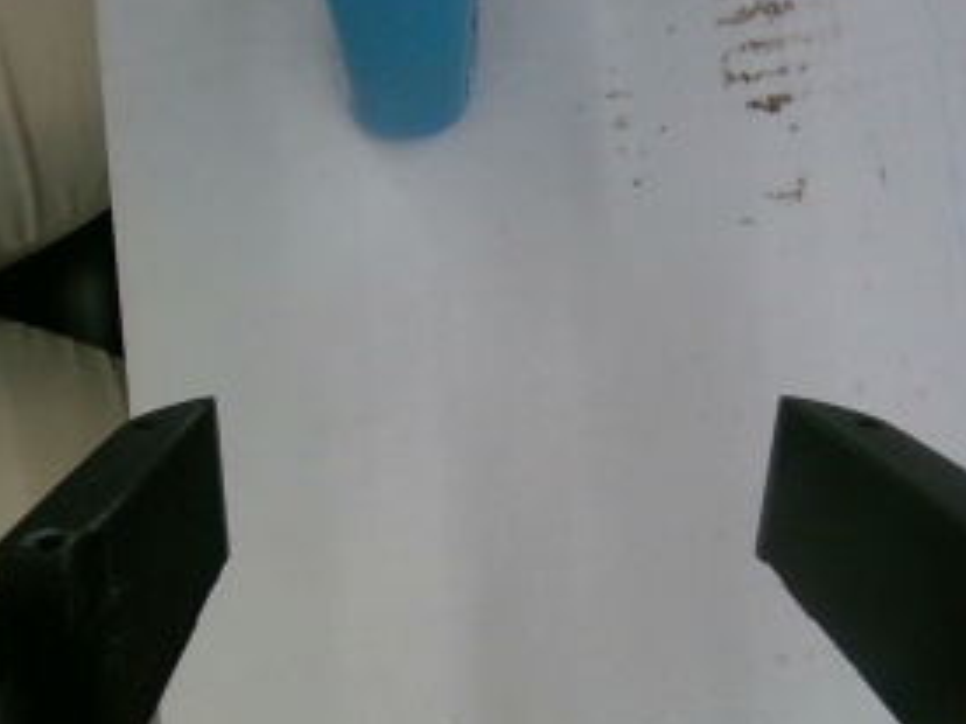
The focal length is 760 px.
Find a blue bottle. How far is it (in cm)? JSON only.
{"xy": [404, 22], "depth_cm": 19.0}
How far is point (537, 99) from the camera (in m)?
0.269
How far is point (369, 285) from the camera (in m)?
0.266
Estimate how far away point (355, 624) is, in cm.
26.0
